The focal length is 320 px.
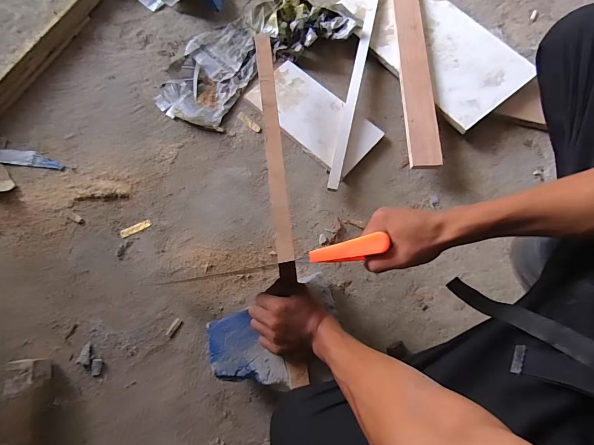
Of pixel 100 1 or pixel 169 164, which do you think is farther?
pixel 100 1

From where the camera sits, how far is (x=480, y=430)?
8.02 inches

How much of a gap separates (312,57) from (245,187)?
1.125ft

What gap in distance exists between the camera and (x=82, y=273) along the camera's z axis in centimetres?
58.0

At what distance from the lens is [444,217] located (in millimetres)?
356

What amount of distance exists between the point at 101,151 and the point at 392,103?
2.016 feet

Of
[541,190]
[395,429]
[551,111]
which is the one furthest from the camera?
[551,111]

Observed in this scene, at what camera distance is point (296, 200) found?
2.079ft

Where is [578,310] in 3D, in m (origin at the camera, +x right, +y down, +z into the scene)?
(0.279, 0.087, 0.319)

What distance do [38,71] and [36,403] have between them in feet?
2.107

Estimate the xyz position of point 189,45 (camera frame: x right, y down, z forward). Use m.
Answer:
(-0.243, -0.400, 0.726)

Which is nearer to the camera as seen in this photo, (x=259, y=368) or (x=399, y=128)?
(x=259, y=368)

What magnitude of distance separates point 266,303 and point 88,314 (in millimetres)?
341

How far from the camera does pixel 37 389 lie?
0.503m

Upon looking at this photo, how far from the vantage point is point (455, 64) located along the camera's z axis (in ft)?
2.247

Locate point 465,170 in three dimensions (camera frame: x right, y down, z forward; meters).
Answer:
(0.346, -0.108, 0.664)

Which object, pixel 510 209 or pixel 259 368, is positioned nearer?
pixel 510 209

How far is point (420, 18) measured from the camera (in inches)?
28.20

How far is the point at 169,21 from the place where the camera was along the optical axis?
2.437ft

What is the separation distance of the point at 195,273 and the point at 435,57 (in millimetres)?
663

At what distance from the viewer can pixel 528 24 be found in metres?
0.776

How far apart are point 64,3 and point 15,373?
0.787 meters

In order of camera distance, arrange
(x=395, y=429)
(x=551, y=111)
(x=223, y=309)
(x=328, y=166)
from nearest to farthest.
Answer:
(x=395, y=429) → (x=551, y=111) → (x=223, y=309) → (x=328, y=166)
